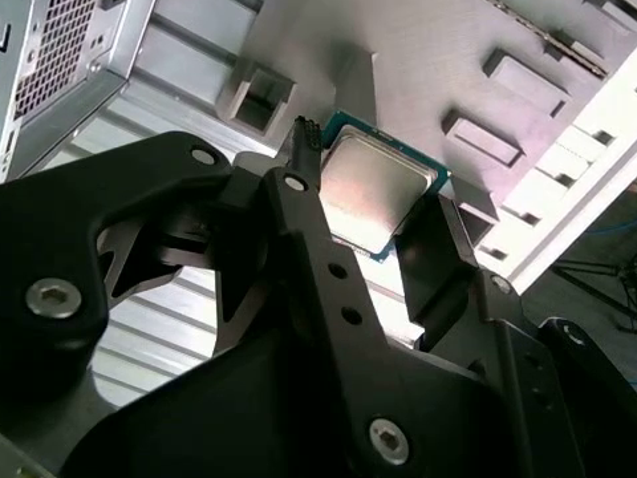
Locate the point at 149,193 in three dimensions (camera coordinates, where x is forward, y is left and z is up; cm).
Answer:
(9.4, 3.0, 0.8)

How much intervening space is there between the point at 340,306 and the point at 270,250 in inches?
0.90

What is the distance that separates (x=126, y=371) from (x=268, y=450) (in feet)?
1.68

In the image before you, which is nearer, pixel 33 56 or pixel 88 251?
pixel 88 251

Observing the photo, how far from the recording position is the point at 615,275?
136.0 centimetres

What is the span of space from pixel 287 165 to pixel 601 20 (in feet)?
0.93

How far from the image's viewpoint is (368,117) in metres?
0.24

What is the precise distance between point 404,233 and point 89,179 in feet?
0.31

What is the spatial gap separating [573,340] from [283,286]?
68 millimetres

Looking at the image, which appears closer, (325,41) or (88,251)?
(88,251)

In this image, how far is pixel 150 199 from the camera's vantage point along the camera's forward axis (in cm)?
9.4

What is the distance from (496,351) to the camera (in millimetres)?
96

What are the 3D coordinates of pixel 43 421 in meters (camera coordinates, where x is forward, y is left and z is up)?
(0.066, 0.034, -0.022)

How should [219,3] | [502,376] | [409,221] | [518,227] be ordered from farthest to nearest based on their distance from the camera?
[518,227] → [219,3] → [409,221] → [502,376]

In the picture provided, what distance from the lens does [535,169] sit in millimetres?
384

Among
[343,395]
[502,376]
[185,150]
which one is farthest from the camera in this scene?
[185,150]

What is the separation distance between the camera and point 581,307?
155.7cm

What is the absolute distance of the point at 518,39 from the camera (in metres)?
0.32

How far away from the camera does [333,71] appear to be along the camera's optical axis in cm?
34.2

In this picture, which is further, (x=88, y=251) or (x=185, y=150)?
(x=185, y=150)

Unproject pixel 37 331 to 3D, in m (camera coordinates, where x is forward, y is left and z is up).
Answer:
(0.064, 0.034, -0.011)

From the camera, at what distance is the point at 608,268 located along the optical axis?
54.50 inches

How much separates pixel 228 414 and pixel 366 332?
2.5 cm
